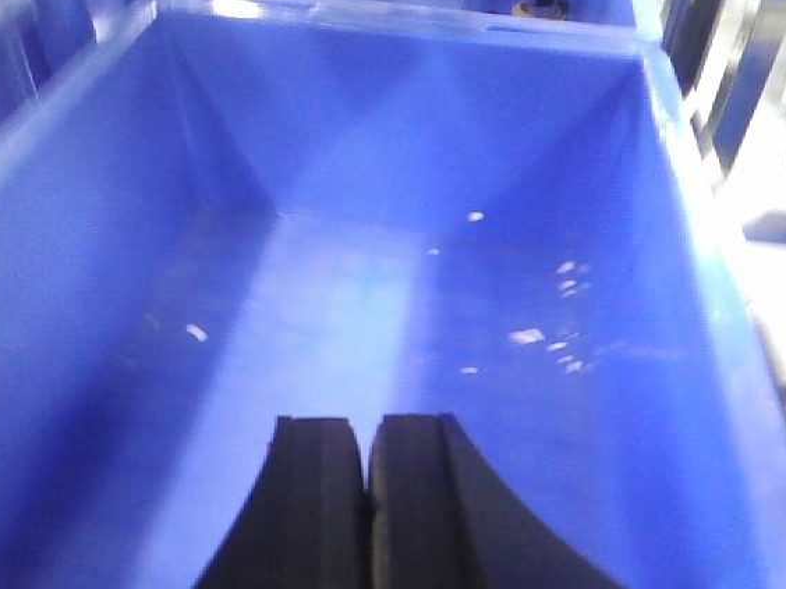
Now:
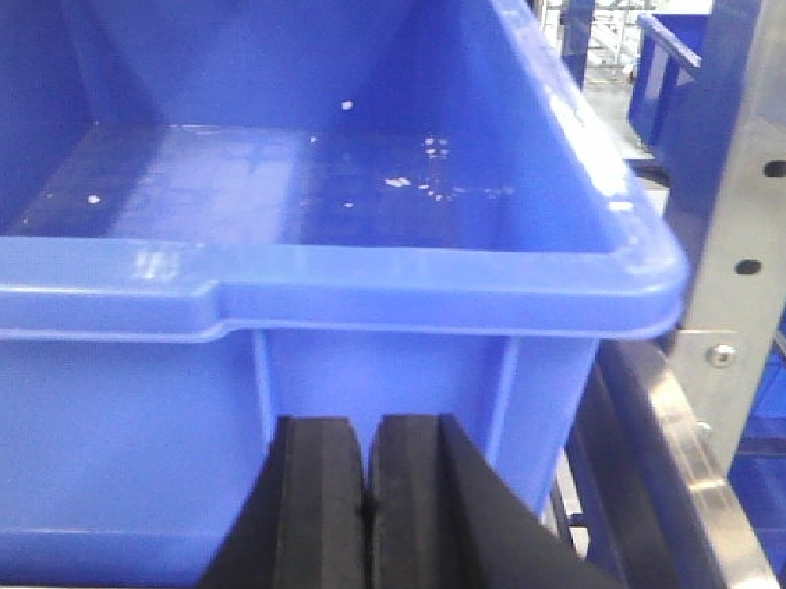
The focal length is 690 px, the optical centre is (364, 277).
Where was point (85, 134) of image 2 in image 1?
[190, 223]
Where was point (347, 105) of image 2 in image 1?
[477, 216]
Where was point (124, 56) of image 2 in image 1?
[236, 147]
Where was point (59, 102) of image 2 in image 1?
[165, 206]
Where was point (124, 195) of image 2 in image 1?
[229, 328]
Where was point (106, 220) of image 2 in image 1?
[209, 369]
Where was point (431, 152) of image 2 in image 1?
[569, 285]
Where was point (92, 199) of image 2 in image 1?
[195, 333]
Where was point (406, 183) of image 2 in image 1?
[539, 337]
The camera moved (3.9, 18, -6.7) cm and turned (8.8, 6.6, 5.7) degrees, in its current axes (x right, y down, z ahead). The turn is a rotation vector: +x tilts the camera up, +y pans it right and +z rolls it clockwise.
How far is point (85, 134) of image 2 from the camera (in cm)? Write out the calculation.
Same point in image 1: (190, 223)
Lens distortion: small
Without the rotation = (190, 223) rotated by (-8.8, -6.6, -5.7) degrees = (103, 351)
Shift in y = 351 - 134 = 217 px
Pixels from centre = 351 - 277 = 74 px
Depth = (focal length * move down - pixels from centre * move ahead) / shift = (690 * 18 - 74 * (-6.7)) / 217 = (12420 - (-495.8)) / 217 = 12915.8 / 217 = 59.5 cm
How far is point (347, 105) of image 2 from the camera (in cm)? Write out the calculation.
Same point in image 1: (477, 216)
Lens distortion: small
Without the rotation = (477, 216) rotated by (-8.8, -6.6, -5.7) degrees = (395, 315)
Shift in y = 315 - 105 = 210 px
Pixels from centre = 315 - 277 = 38 px
Depth = (focal length * move down - pixels from centre * move ahead) / shift = (690 * 18 - 38 * (-6.7)) / 210 = (12420 - (-254.6)) / 210 = 12674.6 / 210 = 60.4 cm
